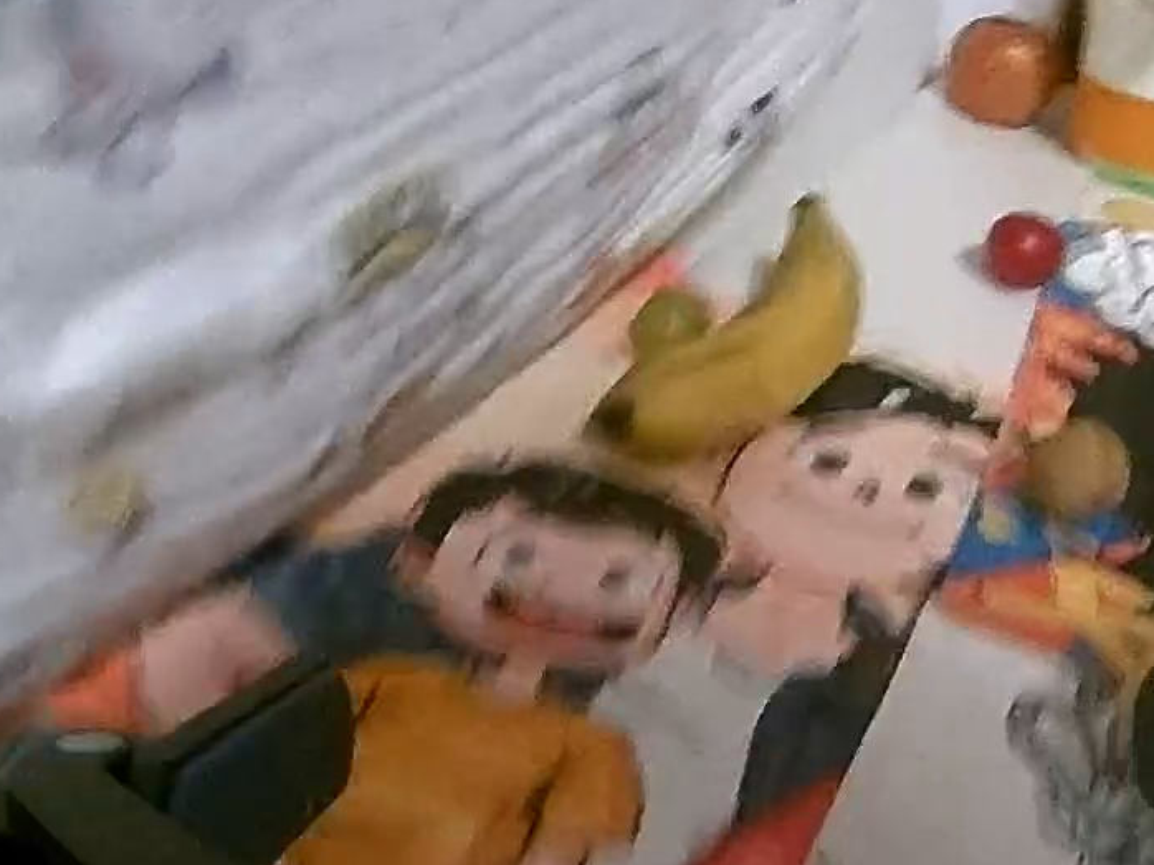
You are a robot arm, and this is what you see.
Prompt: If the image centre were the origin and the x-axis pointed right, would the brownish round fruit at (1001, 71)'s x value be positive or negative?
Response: positive

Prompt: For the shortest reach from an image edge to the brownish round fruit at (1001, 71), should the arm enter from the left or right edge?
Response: right

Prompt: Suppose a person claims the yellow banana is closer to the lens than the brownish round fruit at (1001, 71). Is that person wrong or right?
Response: right

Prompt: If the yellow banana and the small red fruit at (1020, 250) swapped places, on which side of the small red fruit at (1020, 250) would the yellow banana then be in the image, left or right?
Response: right

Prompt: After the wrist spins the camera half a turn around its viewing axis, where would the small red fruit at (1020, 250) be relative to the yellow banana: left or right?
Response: left

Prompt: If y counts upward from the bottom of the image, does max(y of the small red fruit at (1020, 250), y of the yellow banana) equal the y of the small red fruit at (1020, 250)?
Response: yes

